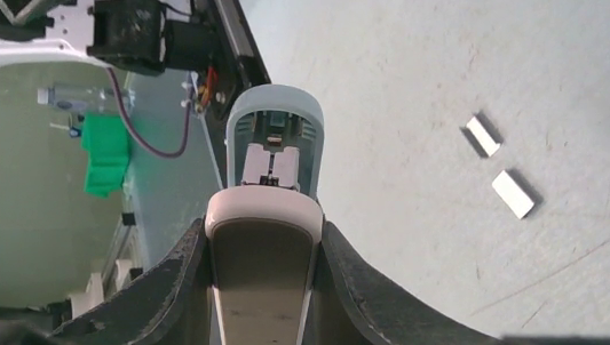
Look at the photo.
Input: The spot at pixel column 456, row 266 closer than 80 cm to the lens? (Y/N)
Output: Y
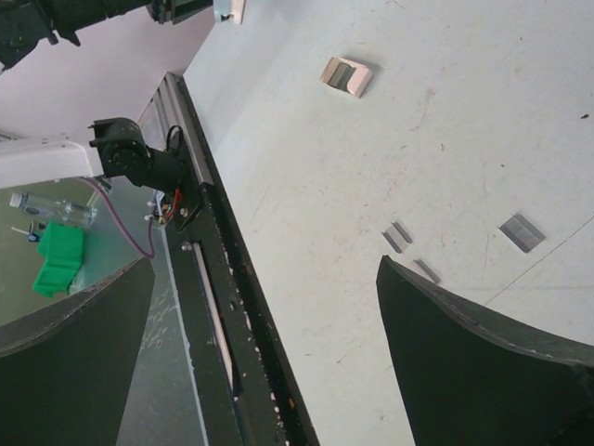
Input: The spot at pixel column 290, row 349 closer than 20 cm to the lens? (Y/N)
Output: N
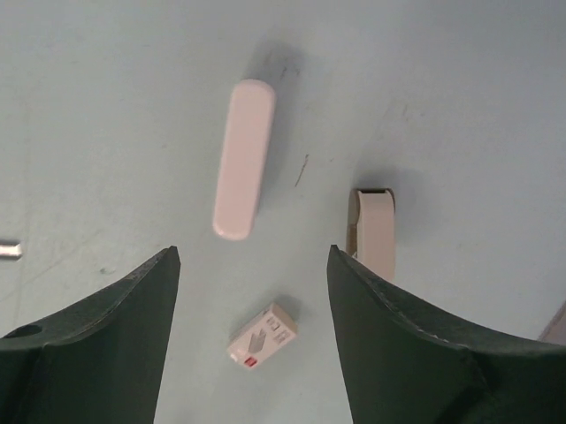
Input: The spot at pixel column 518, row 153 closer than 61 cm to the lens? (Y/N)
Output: Y
